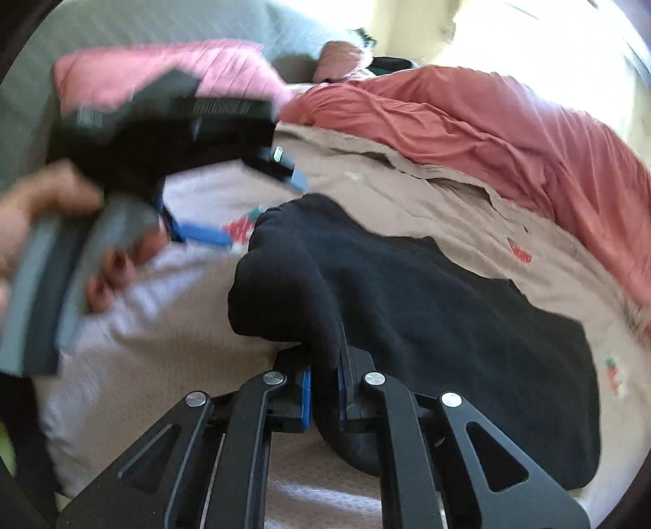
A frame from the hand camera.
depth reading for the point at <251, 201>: 0.311 m
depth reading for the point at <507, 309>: 0.205 m
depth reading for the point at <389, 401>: 0.064 m
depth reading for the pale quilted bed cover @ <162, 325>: 0.159 m
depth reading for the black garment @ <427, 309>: 0.175 m
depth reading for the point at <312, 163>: 0.422 m
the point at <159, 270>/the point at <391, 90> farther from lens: the point at <391, 90>
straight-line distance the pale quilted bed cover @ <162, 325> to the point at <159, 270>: 0.068 m
